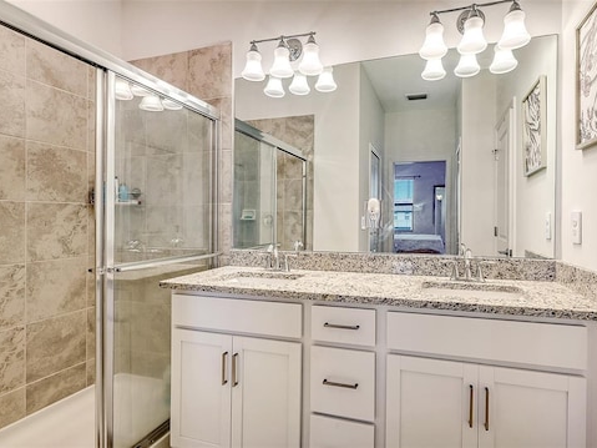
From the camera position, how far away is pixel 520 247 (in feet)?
5.38

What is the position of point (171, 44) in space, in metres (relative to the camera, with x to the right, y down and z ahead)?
(-0.81, -1.15, 2.41)

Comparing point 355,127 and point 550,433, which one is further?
point 355,127

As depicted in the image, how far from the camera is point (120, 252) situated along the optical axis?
5.45 feet

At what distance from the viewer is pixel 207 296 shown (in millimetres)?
1612

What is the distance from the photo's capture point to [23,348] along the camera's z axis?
208cm

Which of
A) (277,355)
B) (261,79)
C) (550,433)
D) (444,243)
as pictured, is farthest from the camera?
(261,79)

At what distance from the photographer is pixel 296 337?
145 centimetres

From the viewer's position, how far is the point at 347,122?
1951 millimetres

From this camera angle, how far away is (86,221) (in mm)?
2406

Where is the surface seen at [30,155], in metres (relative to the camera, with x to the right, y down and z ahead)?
(-1.43, -0.37, 2.10)

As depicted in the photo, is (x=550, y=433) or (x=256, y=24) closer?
(x=550, y=433)

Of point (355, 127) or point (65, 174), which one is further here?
point (65, 174)

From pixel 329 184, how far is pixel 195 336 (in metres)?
1.01

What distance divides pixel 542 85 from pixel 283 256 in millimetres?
1537

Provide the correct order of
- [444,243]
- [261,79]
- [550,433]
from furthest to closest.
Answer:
[261,79]
[444,243]
[550,433]

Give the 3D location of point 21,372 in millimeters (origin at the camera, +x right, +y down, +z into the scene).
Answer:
(-1460, 790, 2075)

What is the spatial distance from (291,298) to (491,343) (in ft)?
2.46

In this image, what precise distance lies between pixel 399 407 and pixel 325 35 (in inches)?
74.2

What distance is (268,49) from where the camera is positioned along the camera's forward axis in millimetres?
2164

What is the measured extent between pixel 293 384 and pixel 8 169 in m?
1.81

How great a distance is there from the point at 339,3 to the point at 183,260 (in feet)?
5.39

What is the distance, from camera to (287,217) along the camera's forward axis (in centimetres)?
211
